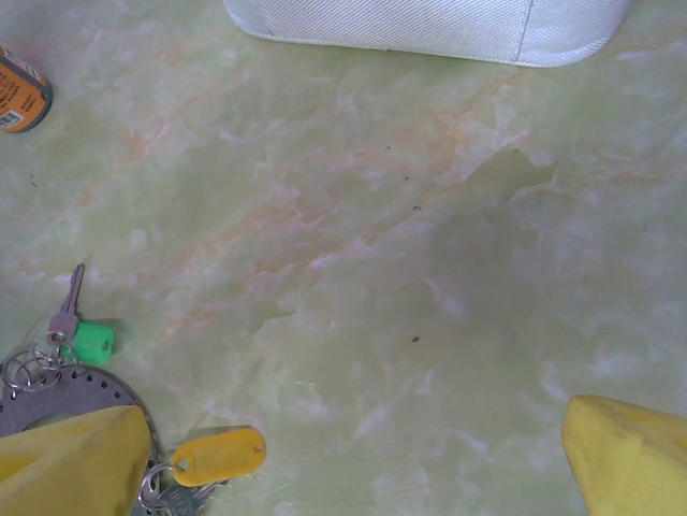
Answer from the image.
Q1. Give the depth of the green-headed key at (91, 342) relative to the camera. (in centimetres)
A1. 24.7 centimetres

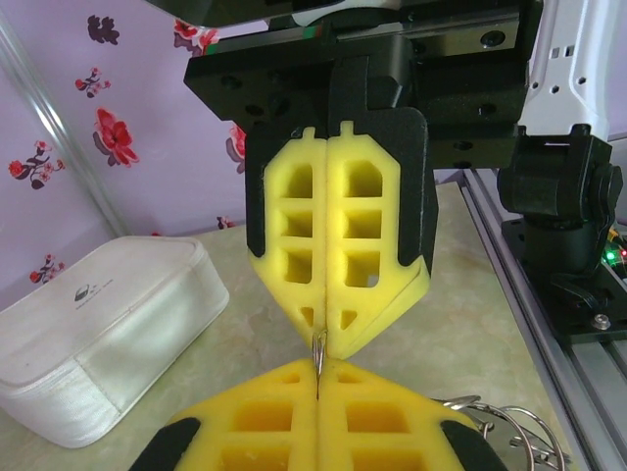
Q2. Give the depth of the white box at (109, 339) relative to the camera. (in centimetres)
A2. 38.7 centimetres

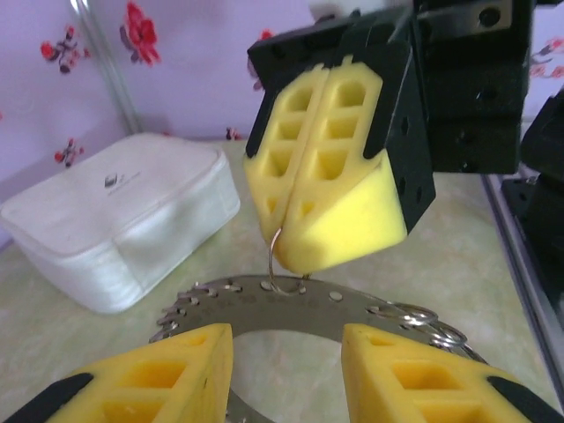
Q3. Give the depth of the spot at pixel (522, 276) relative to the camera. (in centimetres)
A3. 35.6 centimetres

